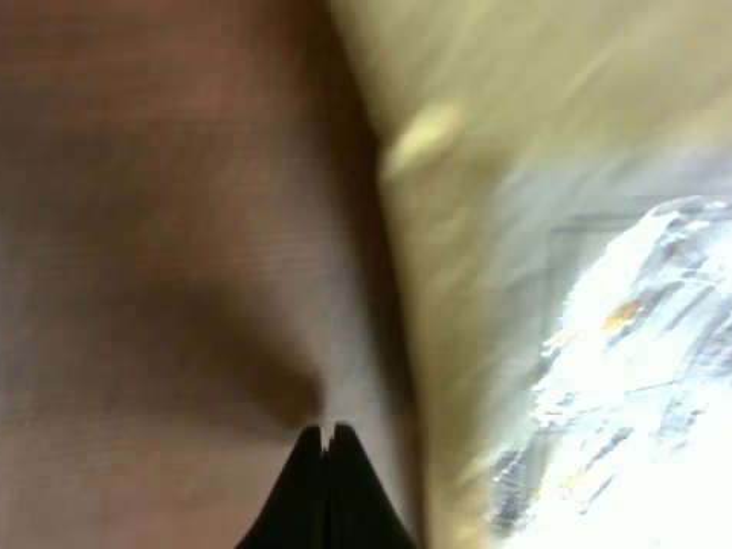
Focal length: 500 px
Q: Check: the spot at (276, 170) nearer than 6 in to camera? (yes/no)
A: yes
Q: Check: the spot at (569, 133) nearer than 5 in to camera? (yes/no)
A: yes
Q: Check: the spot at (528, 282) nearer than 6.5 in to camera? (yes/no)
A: yes
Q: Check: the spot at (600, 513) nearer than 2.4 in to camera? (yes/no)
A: no
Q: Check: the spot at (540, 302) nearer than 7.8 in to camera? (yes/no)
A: yes
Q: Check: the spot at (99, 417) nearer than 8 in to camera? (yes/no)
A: yes
